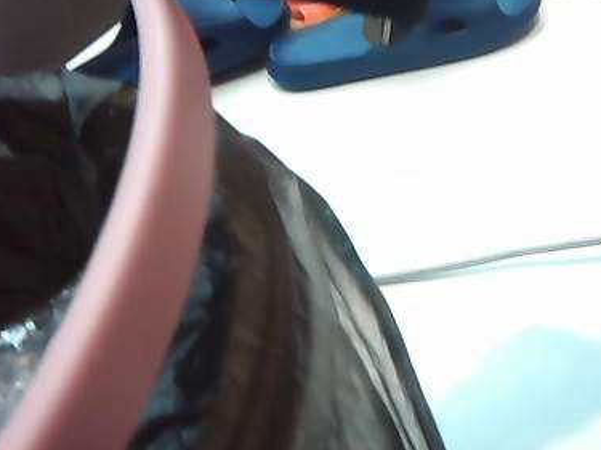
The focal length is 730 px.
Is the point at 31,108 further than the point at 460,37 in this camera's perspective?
No

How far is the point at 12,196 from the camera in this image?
22.9 cm

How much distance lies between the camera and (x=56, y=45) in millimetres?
844

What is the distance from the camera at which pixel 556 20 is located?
72.9 cm

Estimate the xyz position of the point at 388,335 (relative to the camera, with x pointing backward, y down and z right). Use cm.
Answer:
(-15.6, 2.4, 1.9)

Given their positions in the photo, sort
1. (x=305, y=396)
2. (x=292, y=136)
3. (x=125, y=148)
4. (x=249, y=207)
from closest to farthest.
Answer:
(x=305, y=396), (x=249, y=207), (x=125, y=148), (x=292, y=136)

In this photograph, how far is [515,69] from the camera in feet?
2.229

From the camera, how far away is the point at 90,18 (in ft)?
2.865

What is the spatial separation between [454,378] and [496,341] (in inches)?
1.48

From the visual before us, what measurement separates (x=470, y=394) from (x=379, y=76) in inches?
15.57

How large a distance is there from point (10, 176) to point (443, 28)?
22.51 inches

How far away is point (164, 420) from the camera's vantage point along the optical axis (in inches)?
3.93

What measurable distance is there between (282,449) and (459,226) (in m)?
0.451

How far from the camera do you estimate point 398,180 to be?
0.599 metres

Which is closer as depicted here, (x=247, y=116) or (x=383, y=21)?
(x=383, y=21)

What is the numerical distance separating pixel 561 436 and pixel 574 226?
0.172m

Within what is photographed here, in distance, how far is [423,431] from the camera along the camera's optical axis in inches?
5.40

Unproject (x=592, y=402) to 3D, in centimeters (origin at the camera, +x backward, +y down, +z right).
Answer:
(-40.0, 10.2, 16.6)

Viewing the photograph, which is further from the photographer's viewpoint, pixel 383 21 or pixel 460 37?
pixel 460 37

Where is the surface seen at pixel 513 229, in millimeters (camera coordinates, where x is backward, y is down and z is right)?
(-519, 4, 156)

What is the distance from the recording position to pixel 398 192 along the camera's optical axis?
0.586 meters

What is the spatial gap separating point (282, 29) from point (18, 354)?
2.042ft

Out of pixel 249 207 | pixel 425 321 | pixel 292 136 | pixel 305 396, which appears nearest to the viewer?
pixel 305 396
